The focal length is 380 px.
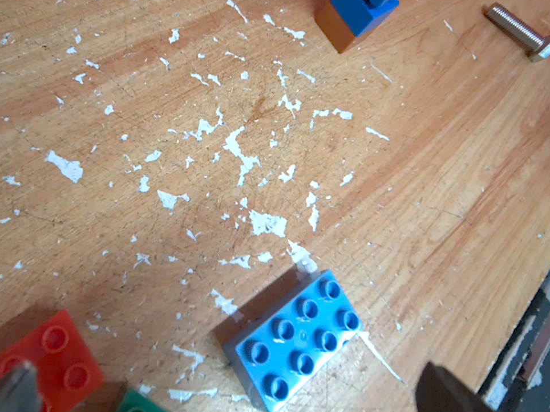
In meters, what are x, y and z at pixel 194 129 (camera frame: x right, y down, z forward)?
(-0.048, -0.042, 0.216)

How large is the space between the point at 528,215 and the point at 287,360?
9.31 inches

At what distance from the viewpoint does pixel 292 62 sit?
0.262m

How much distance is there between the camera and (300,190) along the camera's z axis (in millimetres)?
237

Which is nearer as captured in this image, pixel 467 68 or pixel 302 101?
pixel 302 101

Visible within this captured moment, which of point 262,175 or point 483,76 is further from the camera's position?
point 483,76

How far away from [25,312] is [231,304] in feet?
0.314

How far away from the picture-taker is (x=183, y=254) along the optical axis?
0.196 m

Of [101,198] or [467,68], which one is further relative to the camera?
[467,68]

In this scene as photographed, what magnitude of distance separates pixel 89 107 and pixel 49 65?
31 mm

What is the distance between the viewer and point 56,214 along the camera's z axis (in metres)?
0.173

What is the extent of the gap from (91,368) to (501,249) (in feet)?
0.903

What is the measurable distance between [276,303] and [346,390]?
0.055 m

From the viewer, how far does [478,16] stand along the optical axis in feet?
1.242

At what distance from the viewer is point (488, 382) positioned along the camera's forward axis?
261 mm

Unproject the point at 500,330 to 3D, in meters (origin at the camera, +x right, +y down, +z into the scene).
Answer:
(0.141, 0.072, 0.277)

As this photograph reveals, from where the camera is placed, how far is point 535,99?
14.73 inches

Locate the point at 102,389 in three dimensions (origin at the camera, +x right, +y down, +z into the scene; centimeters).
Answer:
(-7.6, 7.5, 16.6)

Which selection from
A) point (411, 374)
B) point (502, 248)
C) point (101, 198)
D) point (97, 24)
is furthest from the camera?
point (502, 248)

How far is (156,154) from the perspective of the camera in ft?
0.663

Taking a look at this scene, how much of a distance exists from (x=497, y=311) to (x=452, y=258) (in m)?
0.043

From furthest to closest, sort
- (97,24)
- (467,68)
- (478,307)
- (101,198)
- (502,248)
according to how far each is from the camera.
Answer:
(467,68) → (502,248) → (478,307) → (97,24) → (101,198)

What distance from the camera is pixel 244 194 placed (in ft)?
0.722
